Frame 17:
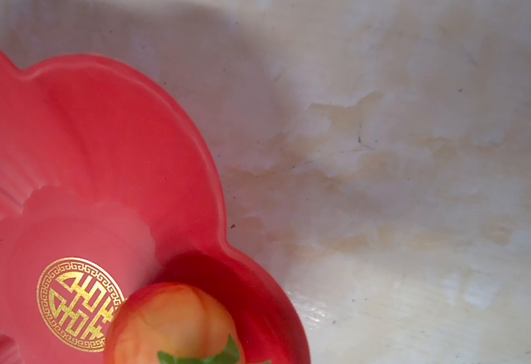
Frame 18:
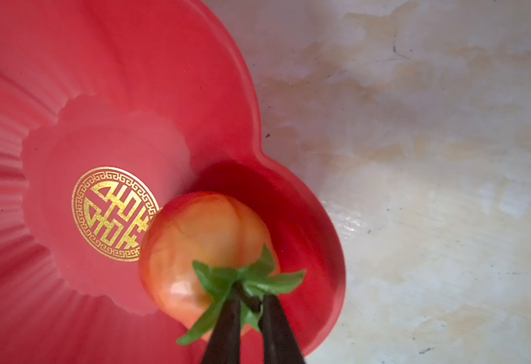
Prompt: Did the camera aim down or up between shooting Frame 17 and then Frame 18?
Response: Down

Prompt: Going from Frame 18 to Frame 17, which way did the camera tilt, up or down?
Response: Up

